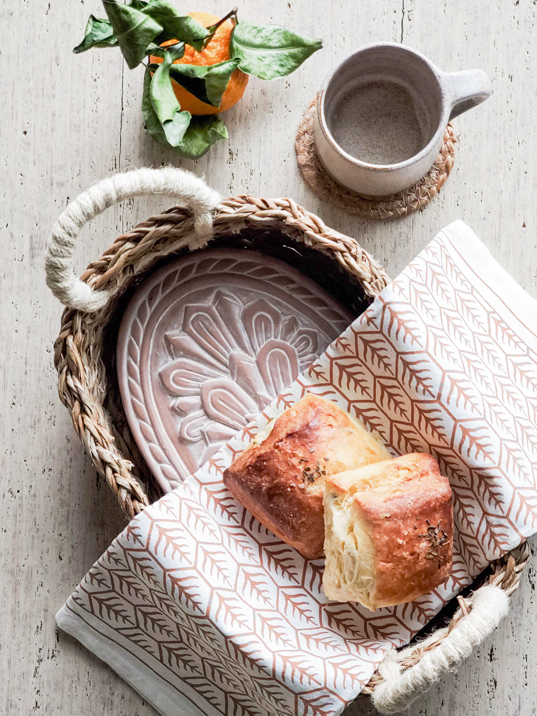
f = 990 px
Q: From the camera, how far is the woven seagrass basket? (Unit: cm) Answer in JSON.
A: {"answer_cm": 65}
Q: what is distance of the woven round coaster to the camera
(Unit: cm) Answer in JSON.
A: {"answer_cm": 68}
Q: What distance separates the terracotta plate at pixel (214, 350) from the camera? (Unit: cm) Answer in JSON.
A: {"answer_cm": 67}
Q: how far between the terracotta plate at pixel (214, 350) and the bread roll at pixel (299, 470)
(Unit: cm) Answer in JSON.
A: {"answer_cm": 12}
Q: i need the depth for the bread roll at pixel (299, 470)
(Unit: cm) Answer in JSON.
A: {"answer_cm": 59}
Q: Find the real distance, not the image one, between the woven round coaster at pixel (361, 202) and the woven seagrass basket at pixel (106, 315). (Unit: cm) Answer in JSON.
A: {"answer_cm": 19}
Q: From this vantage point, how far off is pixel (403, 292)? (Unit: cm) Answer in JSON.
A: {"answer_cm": 59}
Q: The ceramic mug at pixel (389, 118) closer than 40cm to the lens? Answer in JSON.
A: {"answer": false}
